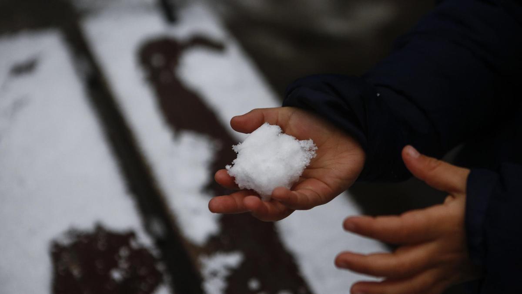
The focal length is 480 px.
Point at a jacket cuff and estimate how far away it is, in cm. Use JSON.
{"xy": [478, 212], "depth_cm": 37.7}
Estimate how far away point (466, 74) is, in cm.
51.2
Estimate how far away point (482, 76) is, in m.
0.512
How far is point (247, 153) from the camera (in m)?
0.506
